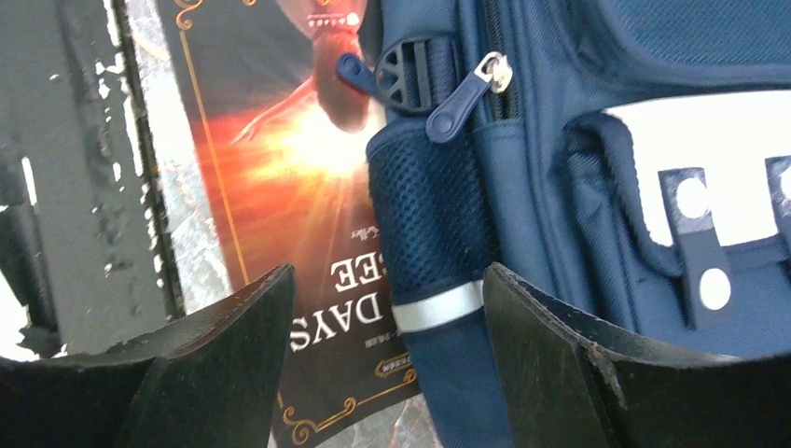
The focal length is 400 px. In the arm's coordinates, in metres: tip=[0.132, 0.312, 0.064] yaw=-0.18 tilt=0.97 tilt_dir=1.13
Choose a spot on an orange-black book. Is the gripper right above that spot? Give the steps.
Orange-black book: pixel (280, 168)
Spot straight below the gripper: (357, 263)
Gap right in the image ~ -0.035 m
Gap up in the image ~ 0.042 m
Image right, in the arm's axes = (cos(yaw), sin(yaw)) = (cos(-0.18), sin(-0.18)) = (0.984, -0.179)
Image up, in the arm's axes = (-sin(yaw), cos(yaw)) = (0.179, 0.984)
Move = gap right * image right + gap up * image up = -0.035 * (0.984, -0.179) + 0.042 * (0.179, 0.984) = (-0.027, 0.048) m
Goal = tip + move = (0.132, 0.312) + (-0.027, 0.048) = (0.105, 0.360) m
Length of the move = sqrt((-0.027)**2 + 0.048**2) = 0.055 m
Lined up (within 0.02 m)? 0.055 >= 0.02, so no
